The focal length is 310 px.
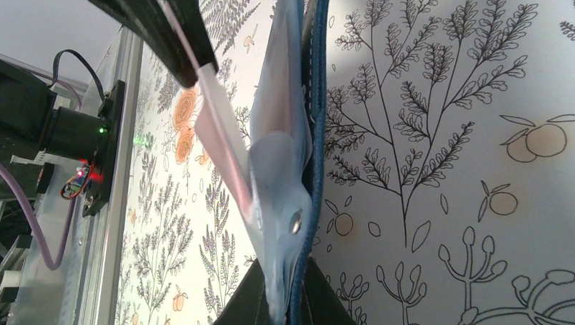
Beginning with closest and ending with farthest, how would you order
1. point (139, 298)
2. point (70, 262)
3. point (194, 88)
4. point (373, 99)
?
point (373, 99)
point (139, 298)
point (194, 88)
point (70, 262)

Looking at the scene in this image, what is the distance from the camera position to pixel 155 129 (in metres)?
0.316

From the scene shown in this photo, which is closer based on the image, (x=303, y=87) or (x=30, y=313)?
(x=303, y=87)

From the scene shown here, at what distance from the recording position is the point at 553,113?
87 millimetres

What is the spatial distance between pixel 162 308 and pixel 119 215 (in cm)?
15.4

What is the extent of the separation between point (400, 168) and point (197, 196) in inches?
5.79

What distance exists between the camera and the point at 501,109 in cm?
9.6

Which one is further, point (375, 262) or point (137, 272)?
point (137, 272)

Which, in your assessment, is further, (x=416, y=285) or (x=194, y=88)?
(x=194, y=88)

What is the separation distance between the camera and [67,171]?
0.595 m

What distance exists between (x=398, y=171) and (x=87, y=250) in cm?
38.9

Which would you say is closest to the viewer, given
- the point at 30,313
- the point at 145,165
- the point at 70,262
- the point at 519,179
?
the point at 519,179

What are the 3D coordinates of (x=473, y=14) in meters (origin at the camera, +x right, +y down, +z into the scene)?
(0.066, -0.053, 0.110)

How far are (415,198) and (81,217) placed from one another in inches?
18.05

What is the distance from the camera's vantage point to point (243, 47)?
0.226m

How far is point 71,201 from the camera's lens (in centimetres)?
45.6

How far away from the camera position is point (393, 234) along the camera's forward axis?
0.360 feet

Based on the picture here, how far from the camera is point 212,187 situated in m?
0.205

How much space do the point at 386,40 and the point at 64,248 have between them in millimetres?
506

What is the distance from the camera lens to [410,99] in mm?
119

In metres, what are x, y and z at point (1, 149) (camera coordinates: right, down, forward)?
(-0.332, -0.015, 0.348)

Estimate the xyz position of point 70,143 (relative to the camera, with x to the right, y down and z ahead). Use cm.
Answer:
(-27.0, -2.3, 37.7)

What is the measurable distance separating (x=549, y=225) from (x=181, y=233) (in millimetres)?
202
